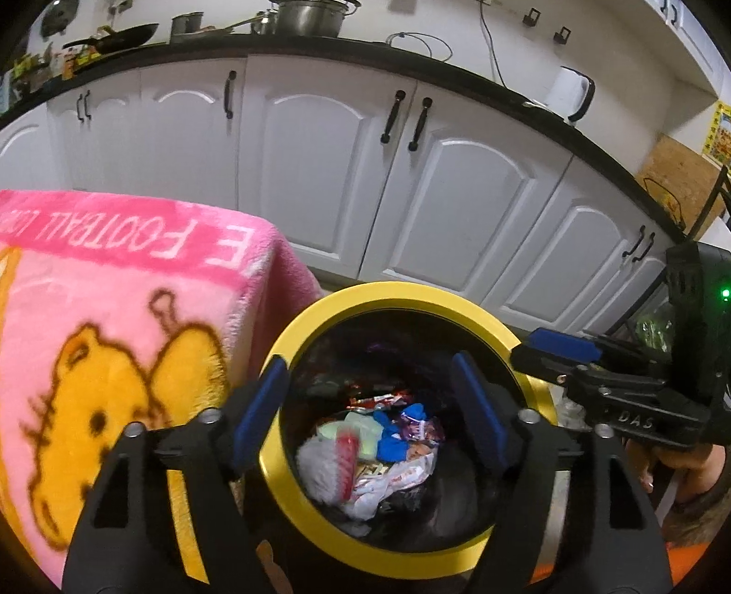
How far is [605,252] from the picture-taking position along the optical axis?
0.607 meters

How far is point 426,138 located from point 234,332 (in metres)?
0.553

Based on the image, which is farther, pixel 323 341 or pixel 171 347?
pixel 323 341

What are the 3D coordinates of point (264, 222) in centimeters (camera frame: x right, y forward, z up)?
(-9.2, 24.2, 6.8)

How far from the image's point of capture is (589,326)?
0.829 meters

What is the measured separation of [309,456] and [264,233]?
268mm

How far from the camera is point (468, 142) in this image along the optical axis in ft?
1.691

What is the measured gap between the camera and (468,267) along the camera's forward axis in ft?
2.486

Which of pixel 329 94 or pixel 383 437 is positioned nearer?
pixel 383 437

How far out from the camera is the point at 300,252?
0.820 meters

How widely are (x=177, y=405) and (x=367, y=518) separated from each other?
322mm

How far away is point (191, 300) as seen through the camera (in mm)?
161

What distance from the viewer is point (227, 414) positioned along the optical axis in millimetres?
76

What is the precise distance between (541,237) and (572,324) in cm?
43.7

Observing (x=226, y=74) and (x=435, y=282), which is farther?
(x=435, y=282)

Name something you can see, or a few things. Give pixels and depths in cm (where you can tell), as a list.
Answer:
- red wrapper (376, 400): 41.2 cm
- pink cartoon blanket (104, 292)
- red can (346, 463)

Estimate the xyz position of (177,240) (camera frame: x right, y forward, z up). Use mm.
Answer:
(-154, 192, 45)

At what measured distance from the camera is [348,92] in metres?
0.480
